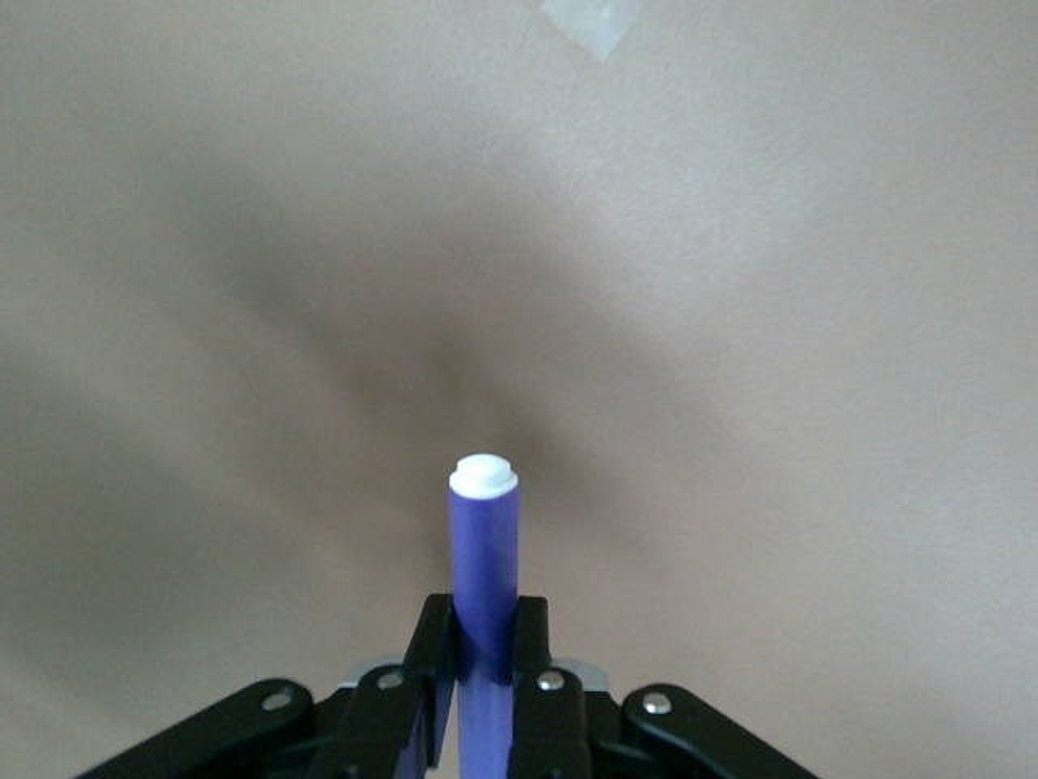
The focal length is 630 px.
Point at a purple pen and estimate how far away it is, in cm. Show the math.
Pixel: (484, 486)
Edge pixels: (458, 616), (513, 616)
Size in pixels = 513 - 458 = 55 px
Actual size ≈ 1.3 cm
Depth = focal length · actual size / size in pixels = 630 · 1.3 / 55 = 14.9 cm
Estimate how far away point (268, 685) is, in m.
0.111
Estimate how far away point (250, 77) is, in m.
0.186
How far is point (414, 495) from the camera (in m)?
0.231
